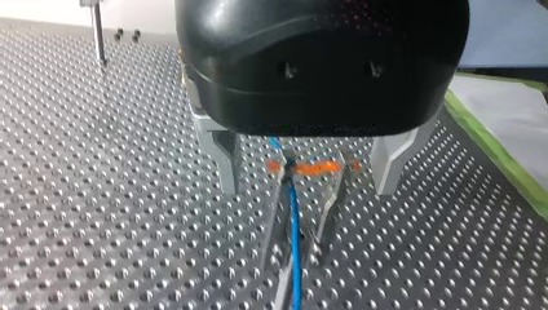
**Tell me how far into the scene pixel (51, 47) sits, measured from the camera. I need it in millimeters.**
613 mm.

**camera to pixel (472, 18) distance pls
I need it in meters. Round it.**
1.00 m.

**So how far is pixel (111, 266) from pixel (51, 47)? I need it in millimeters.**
468 mm.

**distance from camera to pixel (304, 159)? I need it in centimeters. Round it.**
46 cm.

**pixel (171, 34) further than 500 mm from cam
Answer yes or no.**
Yes.

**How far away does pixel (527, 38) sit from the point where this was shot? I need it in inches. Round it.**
38 in.

